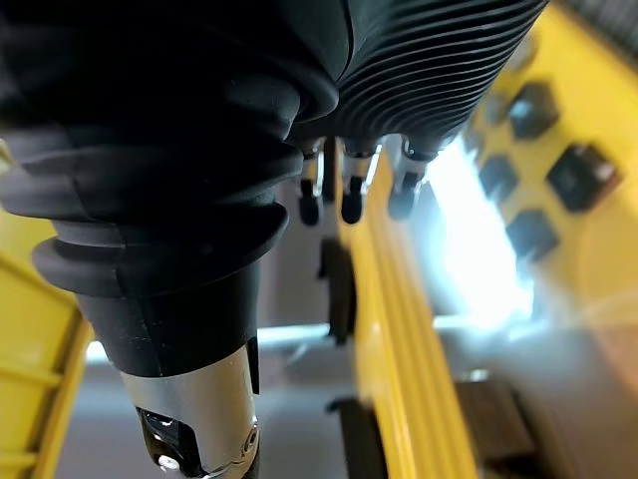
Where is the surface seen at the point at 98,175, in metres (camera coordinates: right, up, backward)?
(-0.031, 0.011, -0.044)

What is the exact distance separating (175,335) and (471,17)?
0.09m

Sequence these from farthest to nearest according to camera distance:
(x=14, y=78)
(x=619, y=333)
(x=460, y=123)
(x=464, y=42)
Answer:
(x=619, y=333), (x=460, y=123), (x=464, y=42), (x=14, y=78)

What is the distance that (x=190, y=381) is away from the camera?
65 millimetres

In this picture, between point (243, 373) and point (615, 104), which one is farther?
point (615, 104)

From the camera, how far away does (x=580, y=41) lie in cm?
55.8

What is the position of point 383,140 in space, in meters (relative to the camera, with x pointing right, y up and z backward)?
(0.027, 0.042, -0.113)

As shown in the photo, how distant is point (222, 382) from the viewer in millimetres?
69

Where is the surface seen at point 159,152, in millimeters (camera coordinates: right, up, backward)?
(-23, 15, -45)

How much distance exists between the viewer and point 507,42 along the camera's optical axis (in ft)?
0.23

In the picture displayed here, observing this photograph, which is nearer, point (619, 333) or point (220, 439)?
point (220, 439)

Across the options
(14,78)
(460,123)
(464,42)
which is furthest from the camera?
(460,123)

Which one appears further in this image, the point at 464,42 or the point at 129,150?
the point at 464,42

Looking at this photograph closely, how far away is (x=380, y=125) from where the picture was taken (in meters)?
0.09

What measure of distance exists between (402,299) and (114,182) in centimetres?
34.0

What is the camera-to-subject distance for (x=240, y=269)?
0.205ft

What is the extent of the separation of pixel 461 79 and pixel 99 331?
0.332ft

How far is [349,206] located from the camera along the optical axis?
0.17 m

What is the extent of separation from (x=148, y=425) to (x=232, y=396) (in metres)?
0.02

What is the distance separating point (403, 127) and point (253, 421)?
98 mm

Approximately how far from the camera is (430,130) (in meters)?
0.10

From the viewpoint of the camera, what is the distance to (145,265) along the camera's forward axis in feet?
0.17

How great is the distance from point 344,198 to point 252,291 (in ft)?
0.36
